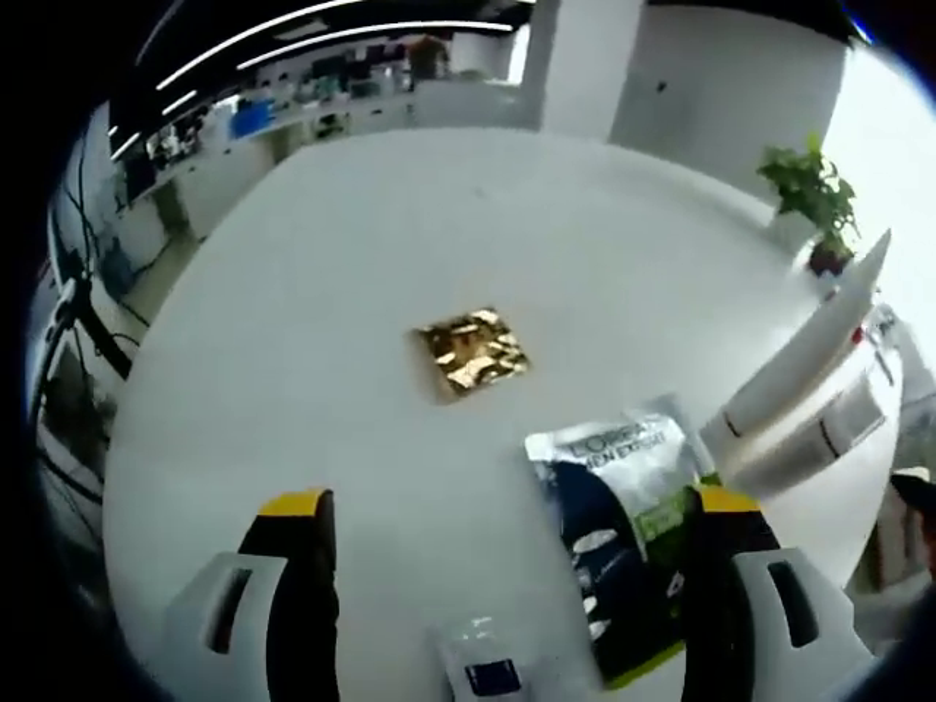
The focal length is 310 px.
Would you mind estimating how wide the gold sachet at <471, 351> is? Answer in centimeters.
Approximately 5.8 cm.
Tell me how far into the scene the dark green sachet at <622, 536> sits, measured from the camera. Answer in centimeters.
About 13.4 cm from the camera.
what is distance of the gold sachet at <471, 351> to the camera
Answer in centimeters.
That's 20.4 cm.
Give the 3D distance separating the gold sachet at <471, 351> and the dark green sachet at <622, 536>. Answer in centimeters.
Straight line: 14.5 cm.
